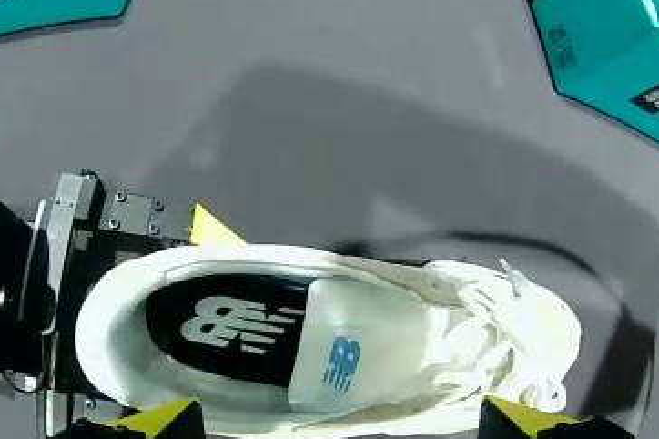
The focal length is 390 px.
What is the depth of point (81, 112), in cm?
21.0
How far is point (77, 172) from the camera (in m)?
0.207
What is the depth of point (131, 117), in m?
0.219
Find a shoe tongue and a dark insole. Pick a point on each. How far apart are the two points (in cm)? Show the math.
Shoe tongue: pixel (372, 337), depth ≈ 15.8 cm
Dark insole: pixel (226, 325), depth ≈ 18.5 cm
Difference in the image plane ≈ 6.9 cm
Depth difference = 18.5 - 15.8 = 2.7 cm
Distance = √(difference in the image plane² + depth difference²) = √(6.9² + 2.7²) = 7.4 cm
